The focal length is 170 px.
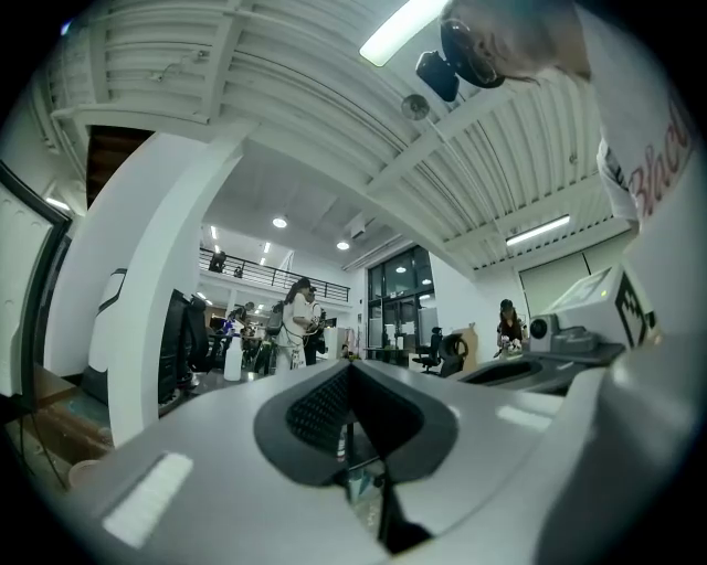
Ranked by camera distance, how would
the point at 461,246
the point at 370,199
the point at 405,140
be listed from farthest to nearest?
the point at 461,246, the point at 370,199, the point at 405,140

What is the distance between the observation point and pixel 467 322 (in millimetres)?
3687

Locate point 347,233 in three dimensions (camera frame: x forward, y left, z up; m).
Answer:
(6.755, 0.241, 1.999)

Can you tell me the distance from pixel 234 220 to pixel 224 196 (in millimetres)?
1020

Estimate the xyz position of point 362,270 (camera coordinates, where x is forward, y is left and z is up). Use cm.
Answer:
(755.4, -43.9, 48.0)

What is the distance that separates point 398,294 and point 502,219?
14.561 feet

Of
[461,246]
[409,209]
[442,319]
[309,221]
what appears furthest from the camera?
[309,221]

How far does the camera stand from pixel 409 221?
209.6 centimetres

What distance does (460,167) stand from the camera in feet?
4.623

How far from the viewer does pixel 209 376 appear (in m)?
0.552

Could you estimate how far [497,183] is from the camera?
148.2 cm

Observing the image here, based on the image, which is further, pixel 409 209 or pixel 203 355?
pixel 409 209

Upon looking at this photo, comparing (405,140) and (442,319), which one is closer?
(405,140)

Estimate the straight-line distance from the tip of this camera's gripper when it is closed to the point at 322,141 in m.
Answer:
1.868

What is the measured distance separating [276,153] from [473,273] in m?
4.551

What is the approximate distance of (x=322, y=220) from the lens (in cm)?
604.7

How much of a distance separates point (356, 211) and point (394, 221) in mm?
3978

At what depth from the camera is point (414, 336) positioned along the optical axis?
16.926ft

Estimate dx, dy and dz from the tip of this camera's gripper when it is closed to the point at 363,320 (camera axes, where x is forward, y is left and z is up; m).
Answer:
(6.697, -0.439, -1.581)

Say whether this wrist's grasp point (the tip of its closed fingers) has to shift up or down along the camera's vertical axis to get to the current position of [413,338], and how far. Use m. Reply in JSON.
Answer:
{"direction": "down", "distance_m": 1.834}

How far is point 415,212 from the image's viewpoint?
7.080ft

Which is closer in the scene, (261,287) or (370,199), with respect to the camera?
(370,199)

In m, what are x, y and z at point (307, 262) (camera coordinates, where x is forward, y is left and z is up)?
(7.139, 1.998, 0.850)

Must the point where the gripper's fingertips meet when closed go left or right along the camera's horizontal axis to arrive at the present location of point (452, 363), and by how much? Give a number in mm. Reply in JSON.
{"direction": "right", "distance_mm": 544}

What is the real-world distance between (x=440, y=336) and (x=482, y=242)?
2.105m

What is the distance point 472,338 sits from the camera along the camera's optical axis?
11.331 feet

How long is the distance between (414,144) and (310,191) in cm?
441.8
